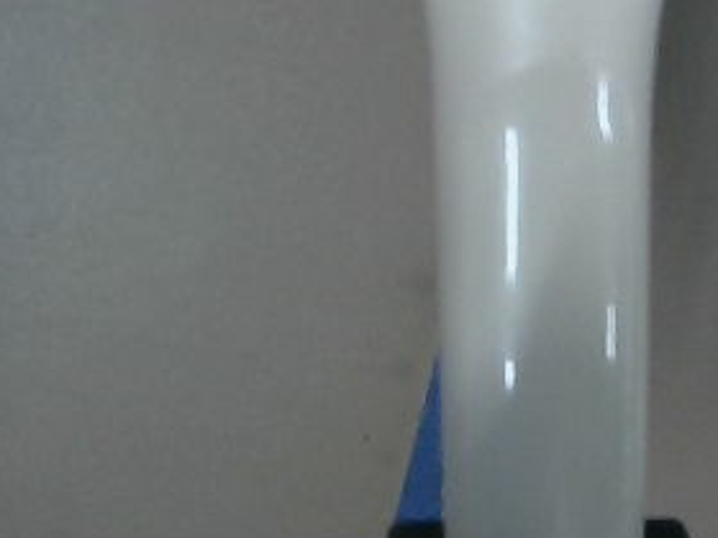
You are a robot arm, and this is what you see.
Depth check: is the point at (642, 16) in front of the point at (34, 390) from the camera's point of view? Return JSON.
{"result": true}

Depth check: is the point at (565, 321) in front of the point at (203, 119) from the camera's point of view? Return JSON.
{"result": true}

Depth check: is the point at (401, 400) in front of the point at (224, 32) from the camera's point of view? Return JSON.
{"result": false}

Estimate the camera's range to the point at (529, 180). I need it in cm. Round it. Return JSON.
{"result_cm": 13}

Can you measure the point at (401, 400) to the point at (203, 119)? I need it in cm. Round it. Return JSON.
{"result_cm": 7}

